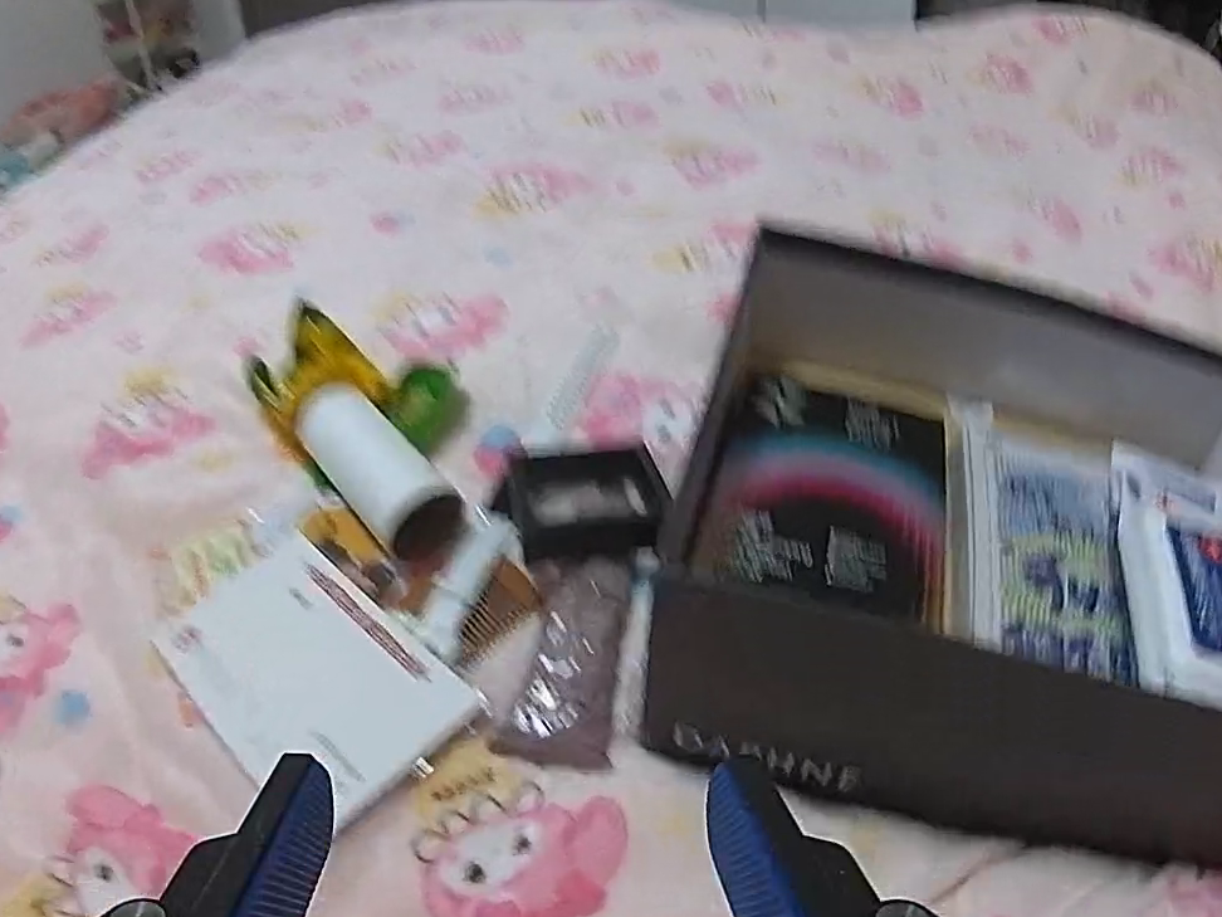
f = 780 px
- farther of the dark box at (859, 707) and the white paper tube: The white paper tube
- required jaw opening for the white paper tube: 4.1 centimeters
